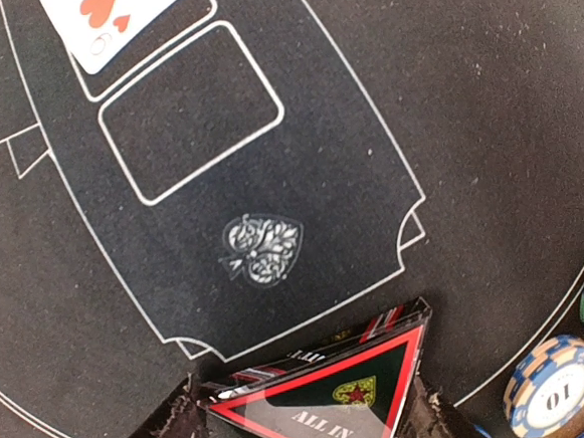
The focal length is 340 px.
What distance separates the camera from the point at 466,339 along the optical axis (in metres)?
0.09

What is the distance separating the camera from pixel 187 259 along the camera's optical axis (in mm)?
90

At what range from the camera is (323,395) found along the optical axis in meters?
0.09

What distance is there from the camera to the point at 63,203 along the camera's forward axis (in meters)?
0.09

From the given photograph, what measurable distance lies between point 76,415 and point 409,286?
0.14 meters

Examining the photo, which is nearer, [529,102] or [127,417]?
[529,102]

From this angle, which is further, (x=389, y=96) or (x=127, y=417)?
(x=127, y=417)

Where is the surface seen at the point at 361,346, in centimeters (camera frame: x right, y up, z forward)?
(1.8, -3.3, 8.2)

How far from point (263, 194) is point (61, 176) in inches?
2.52

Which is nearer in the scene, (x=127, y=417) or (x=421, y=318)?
(x=421, y=318)

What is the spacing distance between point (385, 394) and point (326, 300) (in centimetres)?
3.2

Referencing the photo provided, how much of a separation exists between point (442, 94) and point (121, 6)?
0.307ft

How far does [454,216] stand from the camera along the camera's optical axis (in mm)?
84

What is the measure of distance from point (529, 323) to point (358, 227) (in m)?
0.07

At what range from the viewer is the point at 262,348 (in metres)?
0.09

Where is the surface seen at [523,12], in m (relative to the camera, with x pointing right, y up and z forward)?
(0.069, 0.061, 0.072)

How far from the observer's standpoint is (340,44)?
0.08 metres

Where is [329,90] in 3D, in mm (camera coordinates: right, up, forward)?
(9, 32, 81)

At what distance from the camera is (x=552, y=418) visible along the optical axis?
0.08 m

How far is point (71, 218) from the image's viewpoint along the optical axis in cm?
9.0

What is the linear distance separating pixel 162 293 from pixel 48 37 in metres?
0.09
